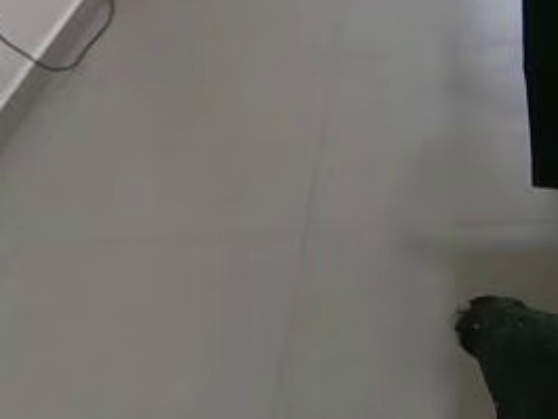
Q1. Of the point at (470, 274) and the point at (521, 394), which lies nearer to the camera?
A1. Between the point at (470, 274) and the point at (521, 394), the lens is nearest to the point at (521, 394).

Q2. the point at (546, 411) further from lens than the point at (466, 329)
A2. No.

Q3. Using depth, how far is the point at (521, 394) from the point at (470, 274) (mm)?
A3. Between the point at (521, 394) and the point at (470, 274), the distance is 1140 millimetres.

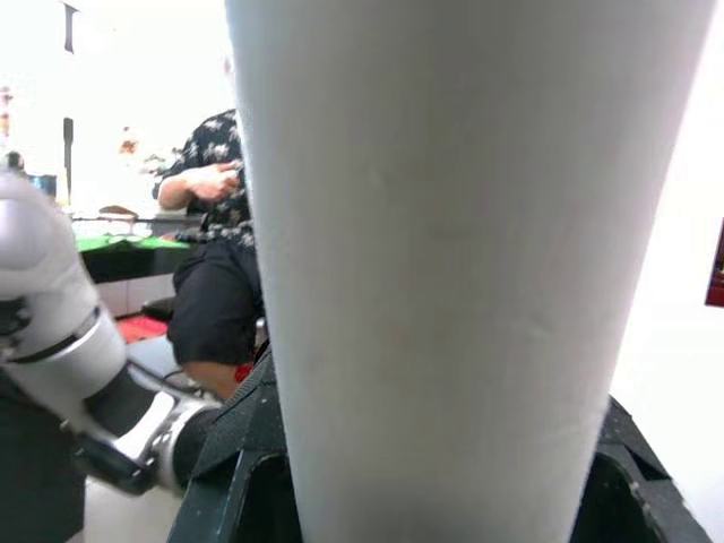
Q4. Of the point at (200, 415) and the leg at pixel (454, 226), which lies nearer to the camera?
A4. Between the point at (200, 415) and the leg at pixel (454, 226), the lens is nearest to the leg at pixel (454, 226).

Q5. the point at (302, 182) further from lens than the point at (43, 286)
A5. No.

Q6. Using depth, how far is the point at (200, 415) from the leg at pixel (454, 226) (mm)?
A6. Between the point at (200, 415) and the leg at pixel (454, 226), the distance is 296 millimetres.

